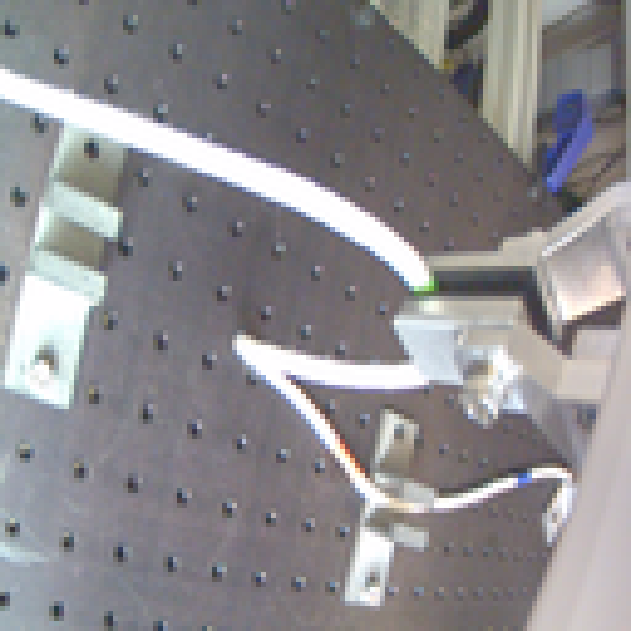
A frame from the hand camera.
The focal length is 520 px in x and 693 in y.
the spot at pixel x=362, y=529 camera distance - 292 millimeters.
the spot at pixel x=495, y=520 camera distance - 374 millimeters.
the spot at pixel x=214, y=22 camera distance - 244 millimeters.
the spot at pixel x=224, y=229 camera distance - 246 millimeters.
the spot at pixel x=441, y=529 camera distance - 337 millimeters.
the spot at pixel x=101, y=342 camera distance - 211 millimeters.
